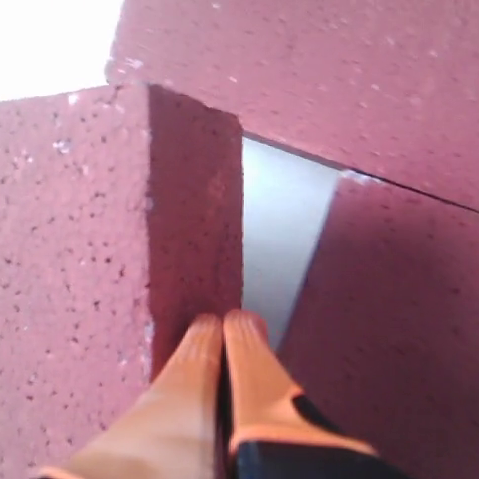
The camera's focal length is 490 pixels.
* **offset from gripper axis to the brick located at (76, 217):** 3.4cm to the left and 3.3cm up
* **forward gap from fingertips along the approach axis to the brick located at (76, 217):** 0.6cm
